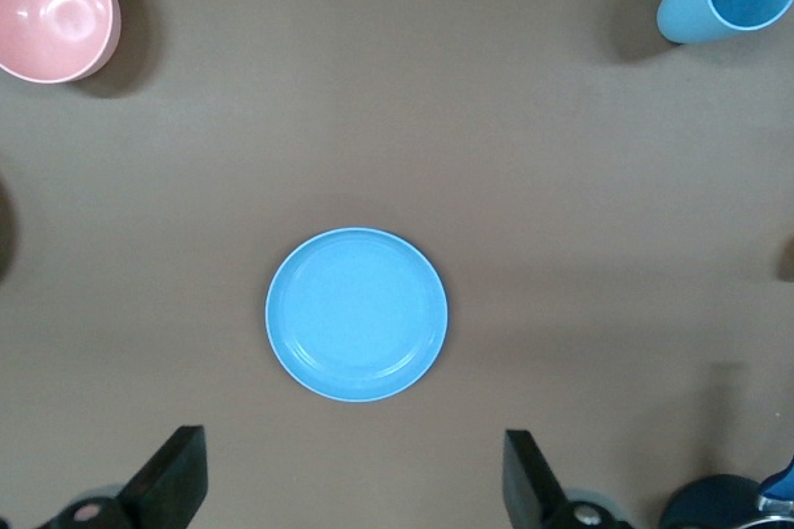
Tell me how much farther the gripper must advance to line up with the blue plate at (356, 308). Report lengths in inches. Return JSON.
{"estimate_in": 15.9}
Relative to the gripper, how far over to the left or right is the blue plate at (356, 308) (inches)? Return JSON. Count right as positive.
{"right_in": -1.0}
